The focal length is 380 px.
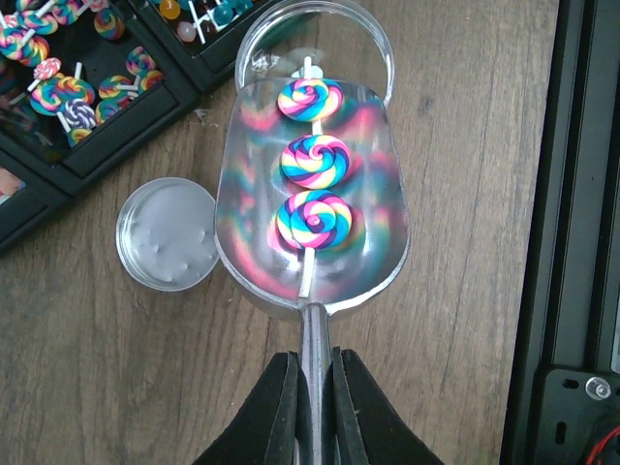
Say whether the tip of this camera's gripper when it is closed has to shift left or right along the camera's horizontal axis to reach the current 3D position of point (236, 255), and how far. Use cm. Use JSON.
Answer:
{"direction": "left", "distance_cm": 2.2}

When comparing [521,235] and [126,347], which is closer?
[521,235]

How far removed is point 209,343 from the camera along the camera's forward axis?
0.295m

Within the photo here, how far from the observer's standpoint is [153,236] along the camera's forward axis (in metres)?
0.300

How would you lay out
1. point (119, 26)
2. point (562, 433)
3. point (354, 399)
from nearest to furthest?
1. point (354, 399)
2. point (562, 433)
3. point (119, 26)

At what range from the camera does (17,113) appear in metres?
0.277

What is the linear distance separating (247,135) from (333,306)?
0.065 m

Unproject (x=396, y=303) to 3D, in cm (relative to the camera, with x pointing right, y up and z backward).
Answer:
(6.2, -5.1, -28.5)

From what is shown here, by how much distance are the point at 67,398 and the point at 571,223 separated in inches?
16.30

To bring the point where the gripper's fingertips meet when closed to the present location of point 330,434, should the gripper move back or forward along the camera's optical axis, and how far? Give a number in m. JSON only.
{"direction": "back", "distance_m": 0.022}

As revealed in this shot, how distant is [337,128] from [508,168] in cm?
20.2

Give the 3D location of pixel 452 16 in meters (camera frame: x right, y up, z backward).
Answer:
(0.106, 0.167, -0.287)

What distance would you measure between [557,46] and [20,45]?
417 mm

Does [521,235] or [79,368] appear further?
[79,368]

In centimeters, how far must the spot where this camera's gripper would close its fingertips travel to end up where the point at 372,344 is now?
20.0

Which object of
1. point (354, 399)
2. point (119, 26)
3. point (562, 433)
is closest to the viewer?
point (354, 399)

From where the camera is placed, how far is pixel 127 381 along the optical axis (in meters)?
0.300

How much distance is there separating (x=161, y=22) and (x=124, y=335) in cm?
23.0

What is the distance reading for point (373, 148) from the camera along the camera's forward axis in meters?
0.127

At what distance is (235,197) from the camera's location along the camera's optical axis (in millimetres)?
114

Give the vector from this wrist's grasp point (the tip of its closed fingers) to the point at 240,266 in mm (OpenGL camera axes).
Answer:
(-20, 26, -8)

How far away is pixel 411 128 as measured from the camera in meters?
0.288

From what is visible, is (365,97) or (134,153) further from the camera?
(134,153)

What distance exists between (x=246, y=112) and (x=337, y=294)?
0.235ft

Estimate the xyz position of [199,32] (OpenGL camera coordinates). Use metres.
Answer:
(-0.089, 0.157, -0.290)

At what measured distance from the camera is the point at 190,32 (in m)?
0.292

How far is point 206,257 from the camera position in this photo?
29.7 centimetres
